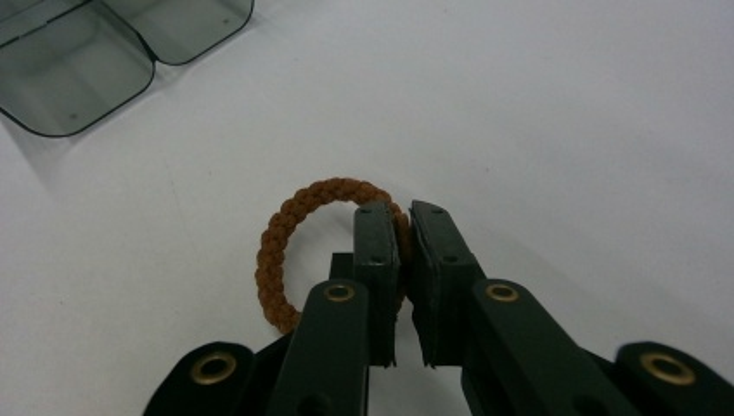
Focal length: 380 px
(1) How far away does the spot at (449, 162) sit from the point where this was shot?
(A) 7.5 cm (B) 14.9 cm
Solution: (B)
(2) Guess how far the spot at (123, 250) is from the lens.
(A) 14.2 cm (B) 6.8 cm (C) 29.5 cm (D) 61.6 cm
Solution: (A)
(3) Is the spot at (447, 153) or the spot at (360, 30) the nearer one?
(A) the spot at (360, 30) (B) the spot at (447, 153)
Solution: (B)
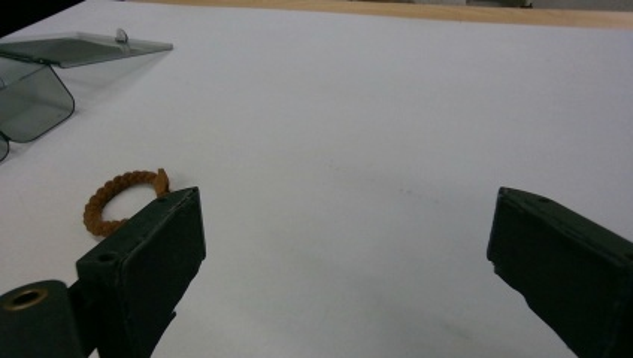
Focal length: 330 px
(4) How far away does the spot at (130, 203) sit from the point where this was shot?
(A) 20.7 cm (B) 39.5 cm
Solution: (A)
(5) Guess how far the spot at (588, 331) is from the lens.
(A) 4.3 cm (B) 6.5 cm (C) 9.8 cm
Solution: (B)
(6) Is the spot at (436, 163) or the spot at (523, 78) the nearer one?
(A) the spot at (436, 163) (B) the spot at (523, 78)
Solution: (A)
